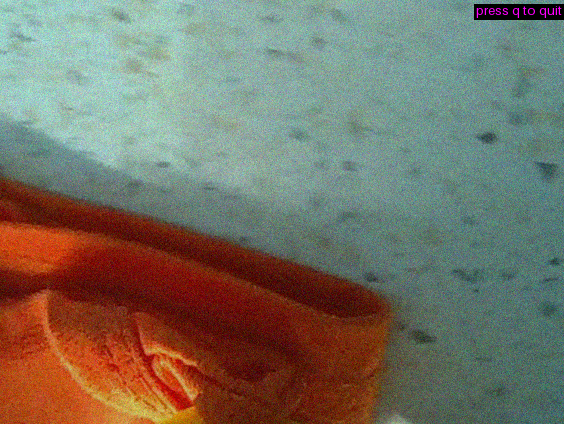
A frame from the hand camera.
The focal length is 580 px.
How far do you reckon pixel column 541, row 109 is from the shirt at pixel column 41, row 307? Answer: roughly 0.093 m
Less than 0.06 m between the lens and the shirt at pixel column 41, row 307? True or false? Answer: false
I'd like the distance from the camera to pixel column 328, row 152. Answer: roughly 0.094 m
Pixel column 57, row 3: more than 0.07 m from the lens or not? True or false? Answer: true
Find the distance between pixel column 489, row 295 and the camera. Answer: roughly 0.085 m
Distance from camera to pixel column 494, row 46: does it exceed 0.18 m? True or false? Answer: false
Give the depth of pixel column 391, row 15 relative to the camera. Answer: roughly 0.084 m
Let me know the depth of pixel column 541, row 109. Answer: roughly 0.077 m
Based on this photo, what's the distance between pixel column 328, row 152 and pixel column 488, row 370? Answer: roughly 0.040 m
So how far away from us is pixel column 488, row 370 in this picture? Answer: roughly 0.087 m
